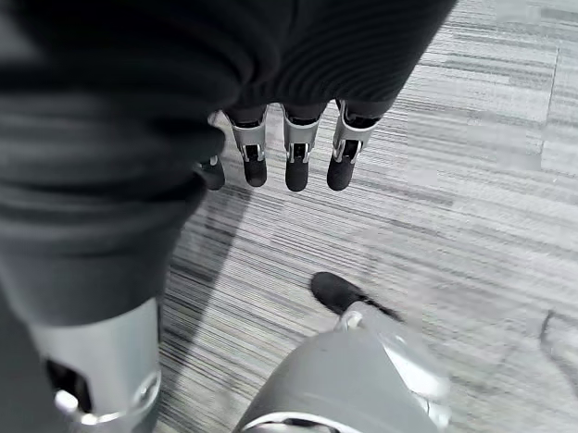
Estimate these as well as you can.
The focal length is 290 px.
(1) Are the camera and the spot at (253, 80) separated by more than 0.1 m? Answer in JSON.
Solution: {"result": false}
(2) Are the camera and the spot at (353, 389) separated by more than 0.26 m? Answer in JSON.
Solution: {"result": false}
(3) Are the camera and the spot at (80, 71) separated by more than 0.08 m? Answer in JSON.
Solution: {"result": false}
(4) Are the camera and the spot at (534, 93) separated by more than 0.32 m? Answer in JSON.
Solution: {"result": true}
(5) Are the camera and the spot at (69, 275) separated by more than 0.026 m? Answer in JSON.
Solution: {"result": true}
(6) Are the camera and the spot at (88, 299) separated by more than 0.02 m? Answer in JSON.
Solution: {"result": true}
